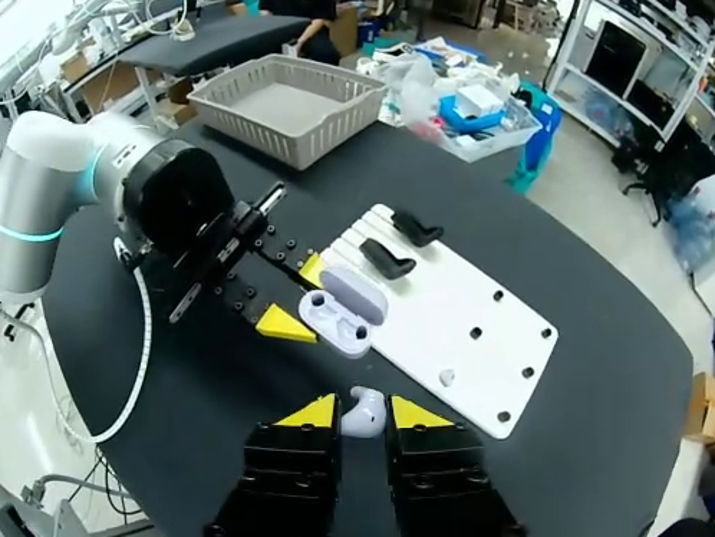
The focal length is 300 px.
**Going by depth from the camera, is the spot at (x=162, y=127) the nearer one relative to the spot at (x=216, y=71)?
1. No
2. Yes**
1

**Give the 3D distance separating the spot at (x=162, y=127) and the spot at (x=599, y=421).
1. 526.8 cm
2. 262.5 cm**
2

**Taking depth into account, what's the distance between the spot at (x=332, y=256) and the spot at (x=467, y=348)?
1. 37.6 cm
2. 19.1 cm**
2

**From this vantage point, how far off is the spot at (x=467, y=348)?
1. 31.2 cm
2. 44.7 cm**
1

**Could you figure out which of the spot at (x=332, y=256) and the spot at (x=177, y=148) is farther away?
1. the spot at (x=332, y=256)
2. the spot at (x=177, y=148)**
1

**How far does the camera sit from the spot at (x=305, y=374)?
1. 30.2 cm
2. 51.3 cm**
1

